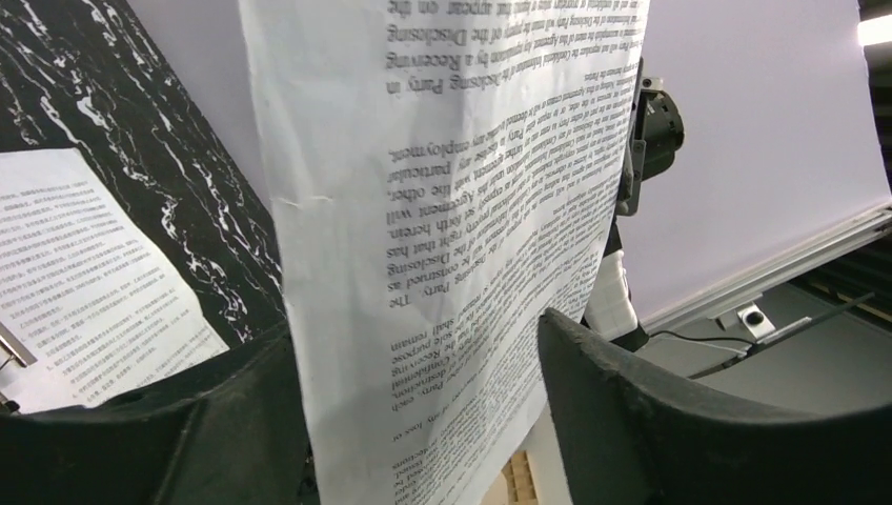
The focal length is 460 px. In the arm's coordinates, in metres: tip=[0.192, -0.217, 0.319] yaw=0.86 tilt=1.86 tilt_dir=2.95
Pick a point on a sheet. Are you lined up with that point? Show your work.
Sheet: at (404, 95)
Where the gripper would land if lowered vertically: below the picture
Gap right in the picture ≈ -0.057 m
Gap up in the picture ≈ -0.048 m (as if seen from straight overhead; perspective puts the point's pixel above the landing spot)
Picture right, in the arm's axes = (cos(yaw), sin(yaw)) = (cos(0.86), sin(0.86)) = (0.652, 0.758)
Picture up, in the arm's axes = (-sin(yaw), cos(yaw)) = (-0.758, 0.652)
Move = gap right · picture right + gap up · picture up = -0.057 · (0.652, 0.758) + (-0.048) · (-0.758, 0.652) = (-0.001, -0.075) m
Goal = tip + move = (0.192, -0.217) + (-0.001, -0.075) = (0.191, -0.292) m
Length of the move = √((-0.001)² + (-0.075)²) = 0.075 m
Lined up (within 0.02 m)? 0.075 ≥ 0.02, so no
